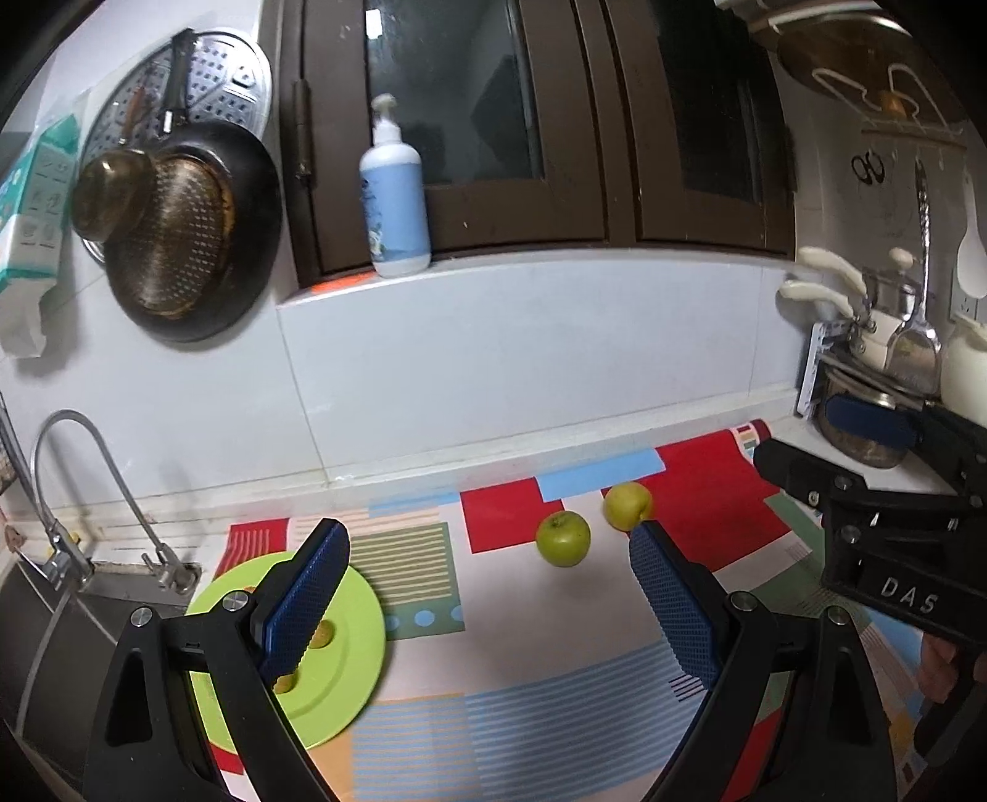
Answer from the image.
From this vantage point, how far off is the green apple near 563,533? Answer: 0.309m
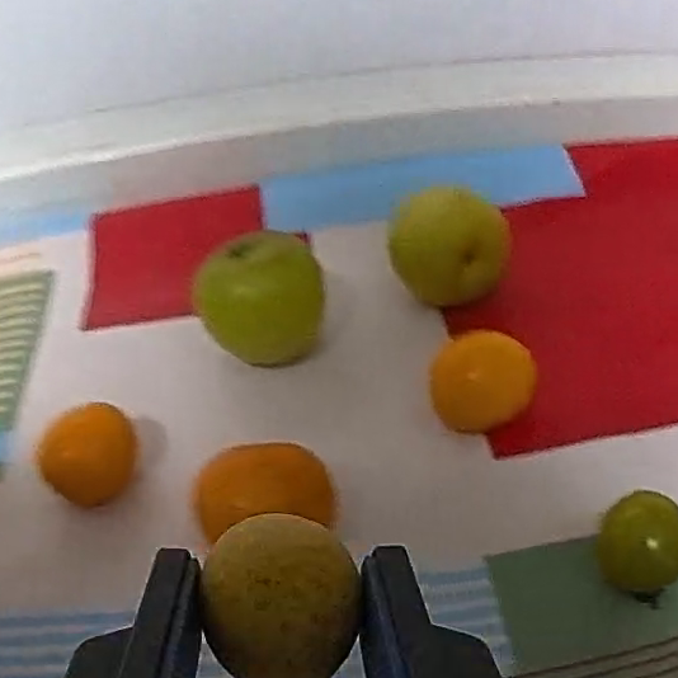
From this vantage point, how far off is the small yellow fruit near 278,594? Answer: 0.104m
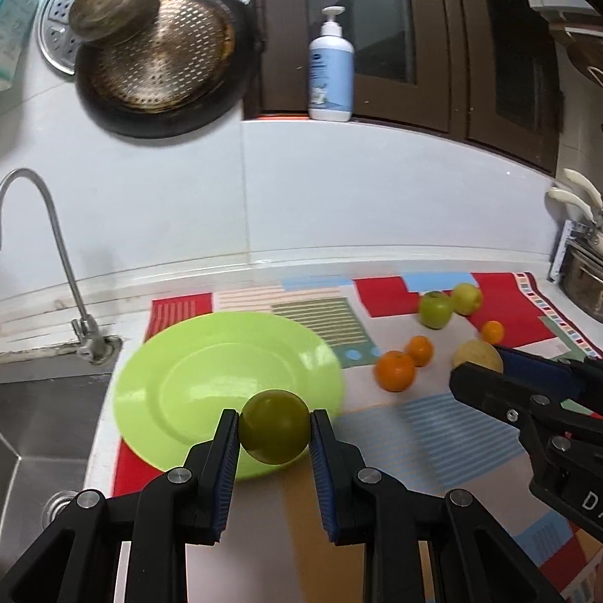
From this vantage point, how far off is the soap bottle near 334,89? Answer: 0.299m
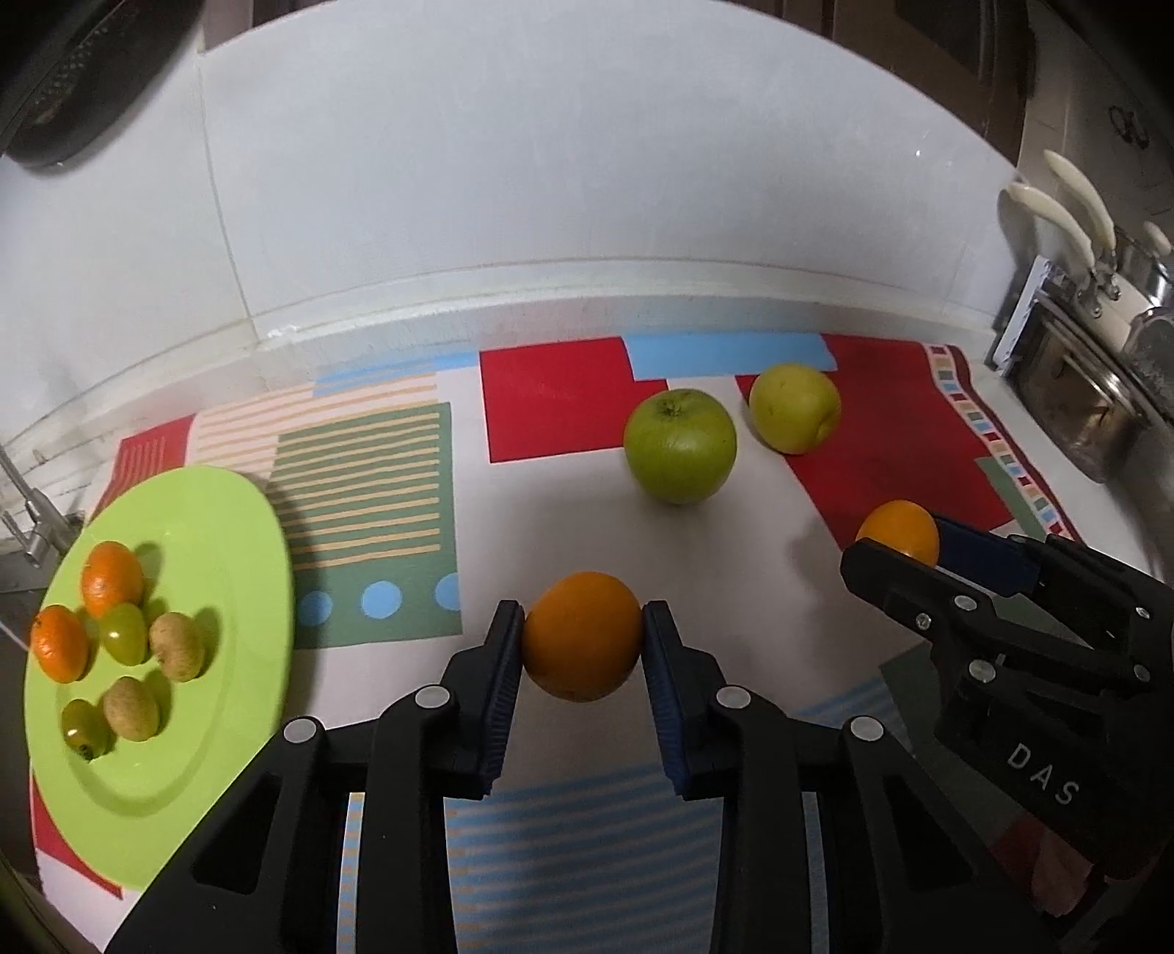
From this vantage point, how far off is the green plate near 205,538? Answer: 0.162m
